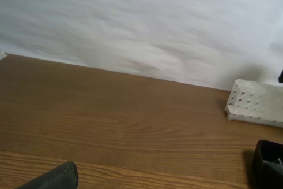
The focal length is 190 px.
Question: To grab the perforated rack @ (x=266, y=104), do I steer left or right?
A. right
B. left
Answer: A. right

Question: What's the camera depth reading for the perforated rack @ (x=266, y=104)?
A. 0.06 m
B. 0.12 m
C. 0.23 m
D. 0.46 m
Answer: D. 0.46 m

